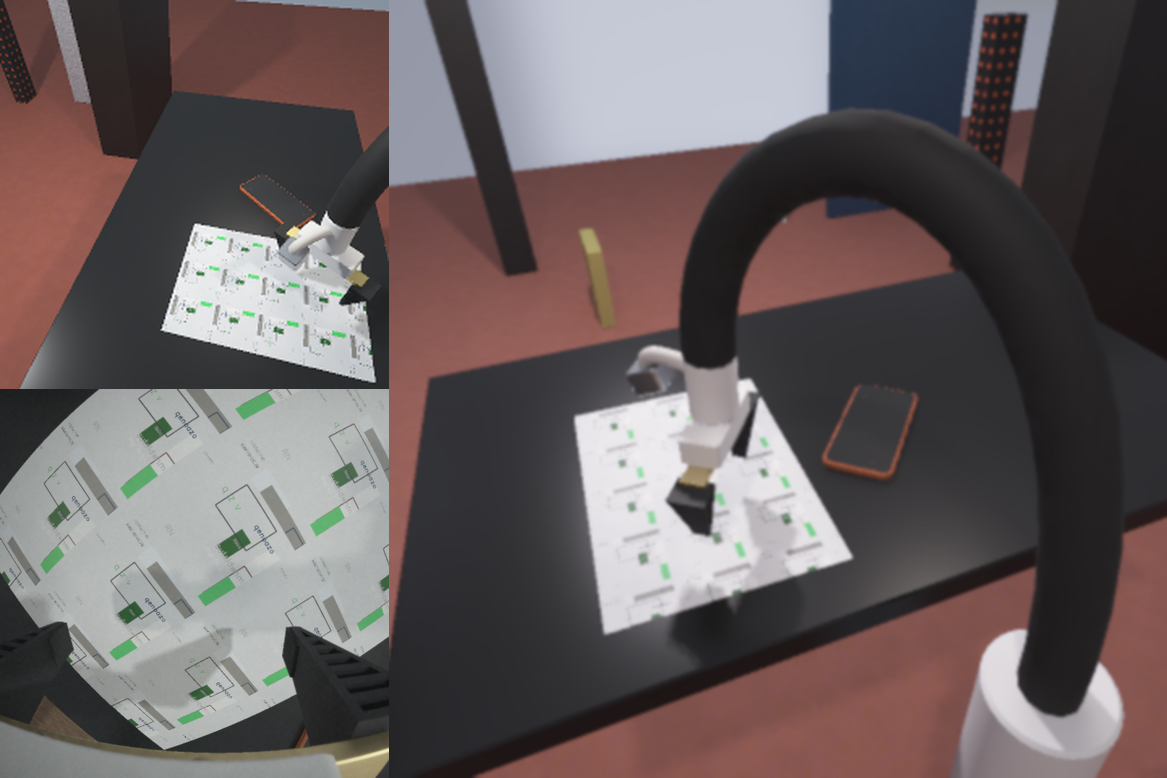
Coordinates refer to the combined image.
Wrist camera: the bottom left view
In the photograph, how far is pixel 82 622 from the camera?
14.4cm

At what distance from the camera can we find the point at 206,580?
129 mm

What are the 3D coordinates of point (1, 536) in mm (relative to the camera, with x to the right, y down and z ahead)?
(-121, -29, 131)

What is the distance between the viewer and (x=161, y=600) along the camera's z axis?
0.442 ft

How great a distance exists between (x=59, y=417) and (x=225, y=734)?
0.226 meters

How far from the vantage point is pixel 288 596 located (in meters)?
0.128

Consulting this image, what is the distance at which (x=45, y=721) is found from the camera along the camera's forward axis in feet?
3.218

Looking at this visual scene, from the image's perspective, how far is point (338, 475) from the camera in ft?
0.347

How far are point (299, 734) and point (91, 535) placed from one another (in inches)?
7.65

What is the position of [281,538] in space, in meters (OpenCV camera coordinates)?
(0.041, -0.022, 0.119)

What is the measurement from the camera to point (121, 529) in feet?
0.408

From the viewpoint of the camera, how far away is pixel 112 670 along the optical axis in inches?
6.04

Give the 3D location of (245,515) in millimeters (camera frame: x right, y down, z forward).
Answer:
(23, -32, 117)

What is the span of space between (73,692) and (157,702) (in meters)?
0.064

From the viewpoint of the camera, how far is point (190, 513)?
0.391 ft

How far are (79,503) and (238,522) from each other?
0.081 metres
